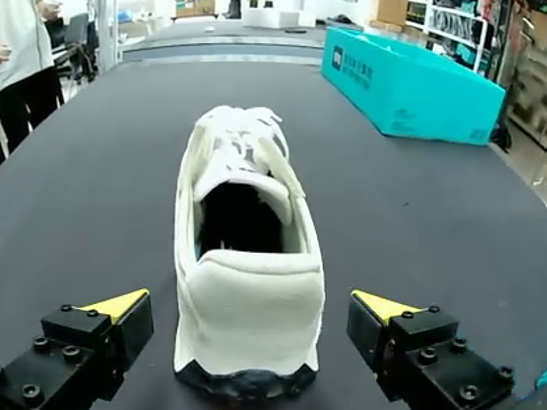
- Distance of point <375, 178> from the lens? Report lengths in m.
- Around 0.329 metres.
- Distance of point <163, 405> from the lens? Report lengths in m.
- Around 0.129 metres.
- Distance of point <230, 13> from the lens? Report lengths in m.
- Around 3.126 metres.
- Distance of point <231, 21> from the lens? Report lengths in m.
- Around 1.966 metres.
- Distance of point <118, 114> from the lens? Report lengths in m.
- Around 0.428 metres.
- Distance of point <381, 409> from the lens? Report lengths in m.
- Around 0.136 metres.
